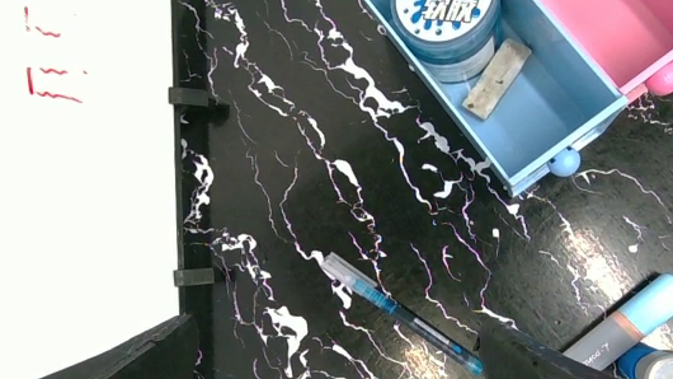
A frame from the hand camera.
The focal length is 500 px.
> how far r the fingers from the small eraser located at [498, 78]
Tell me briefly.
About 10.4 in.
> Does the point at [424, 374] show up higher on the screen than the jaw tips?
No.
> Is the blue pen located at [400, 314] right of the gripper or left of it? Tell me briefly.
Pretty sure it's right.
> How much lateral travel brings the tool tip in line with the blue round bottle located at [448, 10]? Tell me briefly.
It's 2.5 in right.
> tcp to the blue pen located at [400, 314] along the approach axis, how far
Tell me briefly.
5.0 in or so.
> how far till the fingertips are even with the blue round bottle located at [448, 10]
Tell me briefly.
8.8 in along the approach axis.
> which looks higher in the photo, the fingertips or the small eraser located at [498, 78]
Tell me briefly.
The small eraser located at [498, 78] is higher in the photo.
